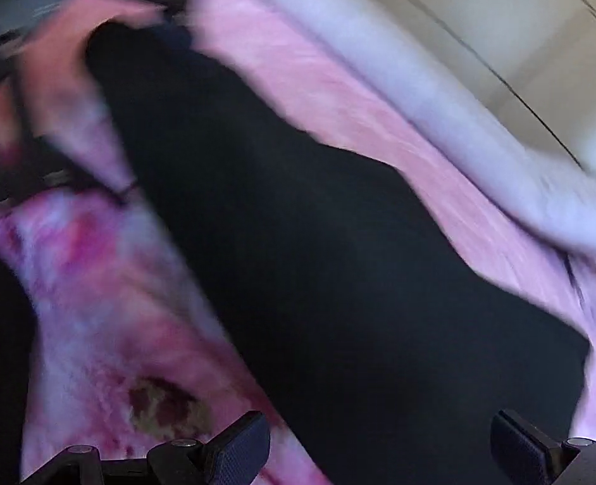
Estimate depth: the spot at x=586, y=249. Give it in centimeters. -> 100.5 centimetres
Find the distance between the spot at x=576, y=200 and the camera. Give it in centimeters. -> 102.8 centimetres
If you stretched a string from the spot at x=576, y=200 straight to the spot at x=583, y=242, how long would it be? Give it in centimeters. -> 11.0 centimetres
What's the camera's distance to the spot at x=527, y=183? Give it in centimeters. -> 104.8 centimetres
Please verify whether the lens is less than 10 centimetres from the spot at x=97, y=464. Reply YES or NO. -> YES
